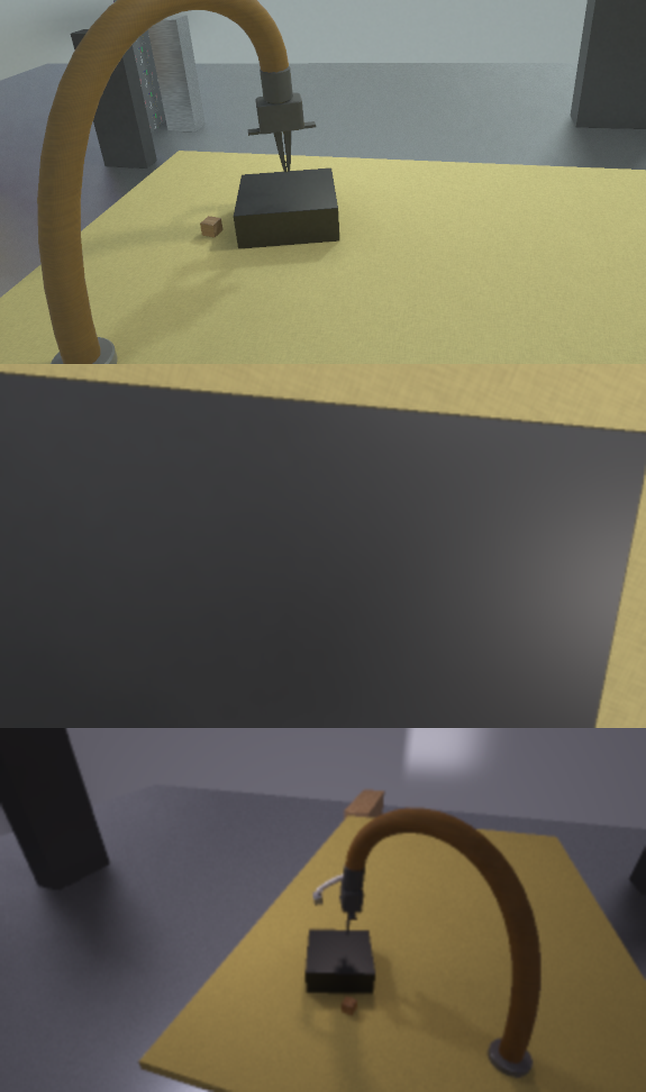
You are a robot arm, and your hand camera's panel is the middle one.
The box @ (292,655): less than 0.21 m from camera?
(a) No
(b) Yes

(b)

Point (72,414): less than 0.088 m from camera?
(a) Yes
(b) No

(b)

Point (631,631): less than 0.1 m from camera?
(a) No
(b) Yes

(a)

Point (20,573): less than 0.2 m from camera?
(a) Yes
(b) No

(a)

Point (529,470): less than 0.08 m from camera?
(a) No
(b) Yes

(a)

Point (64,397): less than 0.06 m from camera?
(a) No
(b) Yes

(a)

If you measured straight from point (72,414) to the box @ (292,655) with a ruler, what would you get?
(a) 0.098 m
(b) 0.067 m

(a)

